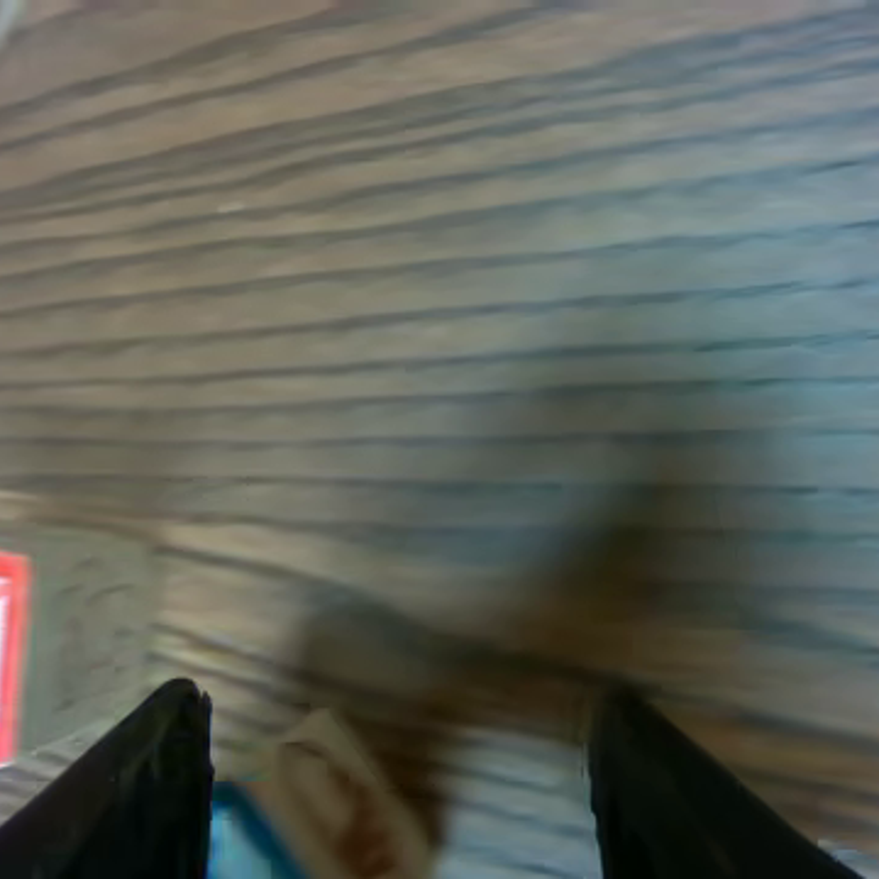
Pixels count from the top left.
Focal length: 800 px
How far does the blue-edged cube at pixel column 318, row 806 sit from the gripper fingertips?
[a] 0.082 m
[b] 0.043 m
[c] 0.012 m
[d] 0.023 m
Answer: d
